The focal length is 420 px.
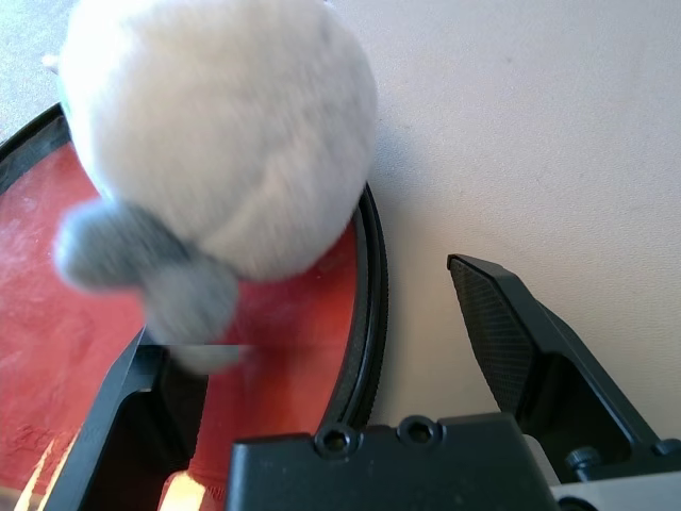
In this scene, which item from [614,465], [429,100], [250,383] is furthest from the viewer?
[429,100]

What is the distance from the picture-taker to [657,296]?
144 mm

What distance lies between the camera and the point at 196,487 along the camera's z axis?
0.122m

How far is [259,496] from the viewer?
56mm

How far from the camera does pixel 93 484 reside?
6.4 centimetres

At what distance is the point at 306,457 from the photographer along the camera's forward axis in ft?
0.198

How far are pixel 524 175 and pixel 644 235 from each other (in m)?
0.048

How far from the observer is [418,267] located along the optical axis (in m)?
0.155

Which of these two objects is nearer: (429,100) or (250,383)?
(250,383)

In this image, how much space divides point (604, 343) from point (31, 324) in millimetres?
202

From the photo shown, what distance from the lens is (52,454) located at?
0.440ft

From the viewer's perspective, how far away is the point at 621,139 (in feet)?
0.561

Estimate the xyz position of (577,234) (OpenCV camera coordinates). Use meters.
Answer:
(0.091, -0.008, 0.155)

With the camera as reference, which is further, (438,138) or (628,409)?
(438,138)

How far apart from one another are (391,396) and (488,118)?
12.3 centimetres

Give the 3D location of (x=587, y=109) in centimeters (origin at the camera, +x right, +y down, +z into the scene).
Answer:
(10.9, -6.3, 17.8)

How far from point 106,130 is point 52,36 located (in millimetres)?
205

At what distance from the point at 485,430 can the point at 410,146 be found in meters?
0.136

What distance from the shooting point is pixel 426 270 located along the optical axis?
0.154 meters

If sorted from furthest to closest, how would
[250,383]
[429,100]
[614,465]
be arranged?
[429,100], [250,383], [614,465]

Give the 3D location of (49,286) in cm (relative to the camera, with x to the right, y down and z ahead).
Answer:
(-10.8, 1.2, 15.8)

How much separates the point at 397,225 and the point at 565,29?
0.436 ft

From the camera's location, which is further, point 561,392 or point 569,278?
point 569,278
